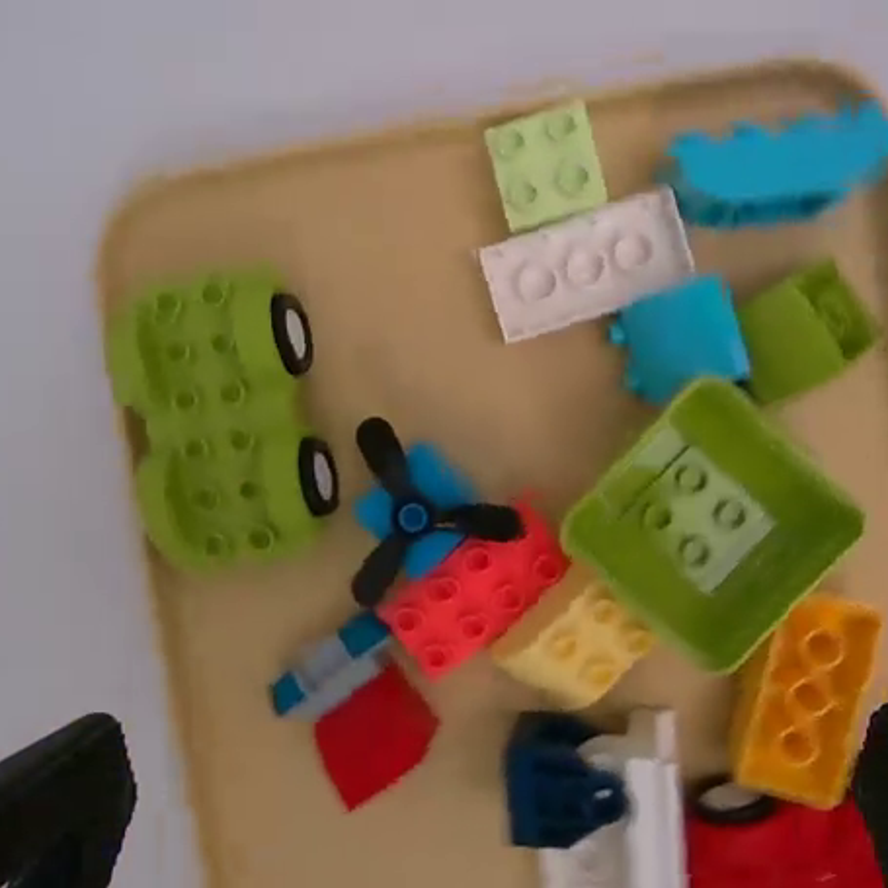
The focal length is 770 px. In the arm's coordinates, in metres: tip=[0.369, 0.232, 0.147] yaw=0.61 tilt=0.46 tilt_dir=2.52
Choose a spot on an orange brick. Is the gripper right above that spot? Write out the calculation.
Orange brick: at (807, 697)
Spot straight below the gripper: (573, 569)
Offset right in the picture ~ 0.075 m
Offset up in the picture ~ -0.041 m
Picture right, in the arm's axes = (cos(yaw), sin(yaw)) = (cos(0.61), sin(0.61)) = (0.820, 0.573)
Picture up, in the arm's axes = (-sin(yaw), cos(yaw)) = (-0.573, 0.820)
Move = offset right * picture right + offset up * picture up = 0.075 * (0.820, 0.573) + (-0.041) * (-0.573, 0.820) = (0.085, 0.009) m
Target = tip + move = (0.369, 0.232) + (0.085, 0.009) = (0.454, 0.241) m
Length of the move = sqrt(0.085**2 + 0.009**2) = 0.085 m
Lined up (within 0.02 m)? 0.085 >= 0.02, so no
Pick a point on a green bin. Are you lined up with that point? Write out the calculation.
Green bin: at (646, 588)
Spot straight below the gripper: (573, 569)
Offset right in the picture ~ 0.024 m
Offset up in the picture ~ -0.003 m
Picture right, in the arm's axes = (cos(yaw), sin(yaw)) = (cos(0.61), sin(0.61)) = (0.820, 0.573)
Picture up, in the arm's axes = (-sin(yaw), cos(yaw)) = (-0.573, 0.820)
Move = offset right * picture right + offset up * picture up = 0.024 * (0.820, 0.573) + (-0.003) * (-0.573, 0.820) = (0.021, 0.011) m
Target = tip + move = (0.369, 0.232) + (0.021, 0.011) = (0.390, 0.243) m
Length of the move = sqrt(0.021**2 + 0.011**2) = 0.024 m
Lined up (within 0.02 m)? 0.024 >= 0.02, so no
